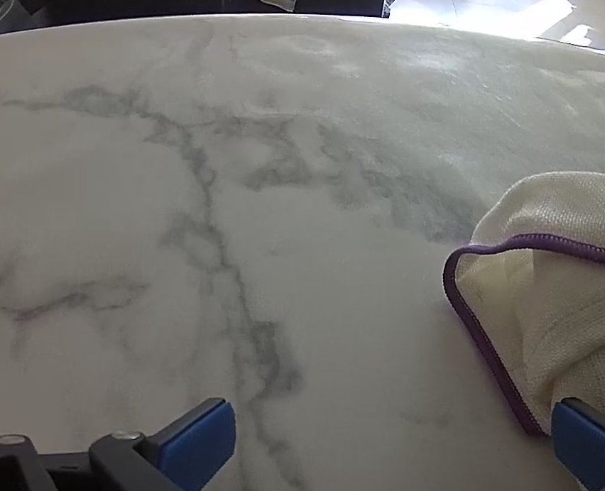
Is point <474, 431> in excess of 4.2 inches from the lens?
yes
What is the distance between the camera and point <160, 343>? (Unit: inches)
8.0
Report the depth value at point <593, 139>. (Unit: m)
0.298
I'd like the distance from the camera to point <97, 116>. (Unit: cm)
31.5
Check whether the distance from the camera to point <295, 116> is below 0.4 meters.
yes
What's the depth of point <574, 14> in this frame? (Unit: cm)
245.9
